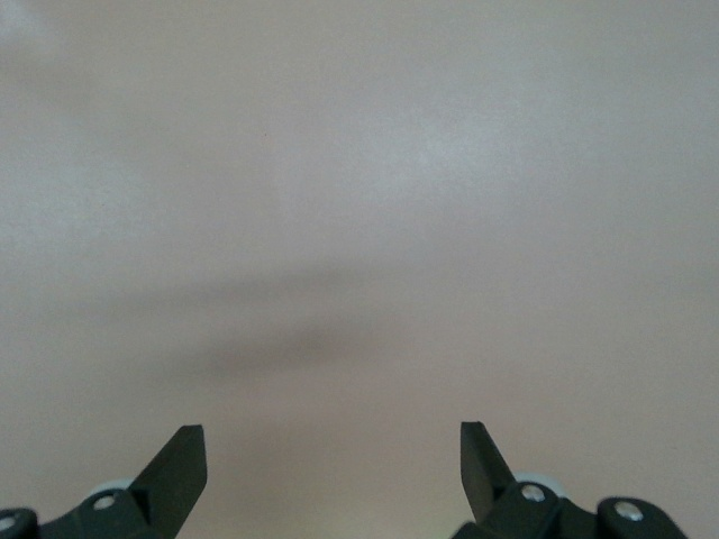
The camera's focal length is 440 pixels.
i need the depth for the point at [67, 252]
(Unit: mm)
The depth is 608 millimeters.

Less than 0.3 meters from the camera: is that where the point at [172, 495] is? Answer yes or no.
Yes.

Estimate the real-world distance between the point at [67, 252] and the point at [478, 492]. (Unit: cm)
Estimated: 66.3 centimeters.

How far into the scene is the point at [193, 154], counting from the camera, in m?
Somewhere near 0.583 meters.

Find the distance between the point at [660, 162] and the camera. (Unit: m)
Its depth is about 0.574 meters.

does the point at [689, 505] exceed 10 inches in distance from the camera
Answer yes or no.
Yes.

